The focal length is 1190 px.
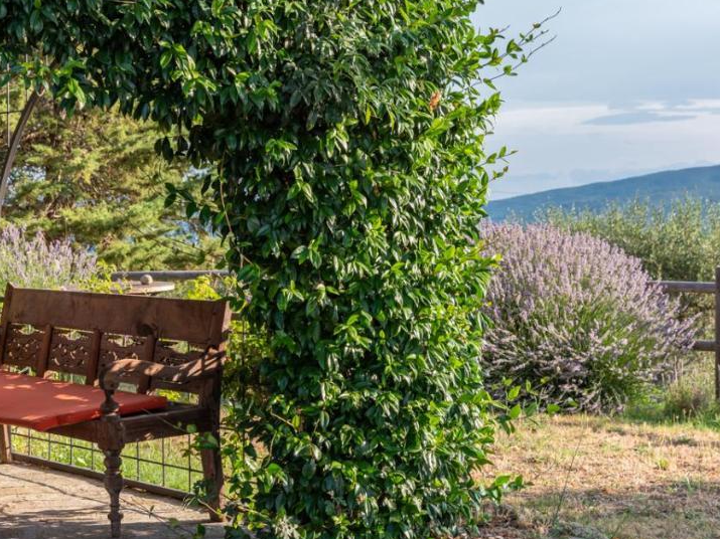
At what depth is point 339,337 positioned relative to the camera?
5223mm

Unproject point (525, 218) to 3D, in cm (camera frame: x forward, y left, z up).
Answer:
(1313, -181, 56)

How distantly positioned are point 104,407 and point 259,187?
57.8 inches

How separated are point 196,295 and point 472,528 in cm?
222

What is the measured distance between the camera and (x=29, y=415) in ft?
19.3

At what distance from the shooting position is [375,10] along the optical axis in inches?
207

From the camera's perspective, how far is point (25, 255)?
1141 centimetres

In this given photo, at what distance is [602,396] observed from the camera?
10363 mm

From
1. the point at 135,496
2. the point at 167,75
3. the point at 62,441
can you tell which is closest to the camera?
the point at 167,75

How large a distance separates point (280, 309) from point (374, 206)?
0.64m

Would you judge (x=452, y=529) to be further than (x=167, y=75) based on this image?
Yes

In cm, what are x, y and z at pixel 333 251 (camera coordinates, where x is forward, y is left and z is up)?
(519, 12, 8)

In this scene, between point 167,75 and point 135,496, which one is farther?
point 135,496

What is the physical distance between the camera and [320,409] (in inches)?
207

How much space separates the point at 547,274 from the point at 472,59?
5.04 m

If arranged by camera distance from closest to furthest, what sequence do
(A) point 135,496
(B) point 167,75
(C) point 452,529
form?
(B) point 167,75
(C) point 452,529
(A) point 135,496

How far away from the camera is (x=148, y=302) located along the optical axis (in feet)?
21.3

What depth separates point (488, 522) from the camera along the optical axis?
253 inches

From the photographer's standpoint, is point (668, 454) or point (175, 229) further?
point (175, 229)

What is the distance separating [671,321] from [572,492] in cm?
409

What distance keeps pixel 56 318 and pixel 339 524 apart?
2.63 m

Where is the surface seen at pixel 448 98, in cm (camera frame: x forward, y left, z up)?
(565, -42, 82)

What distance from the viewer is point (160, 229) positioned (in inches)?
893
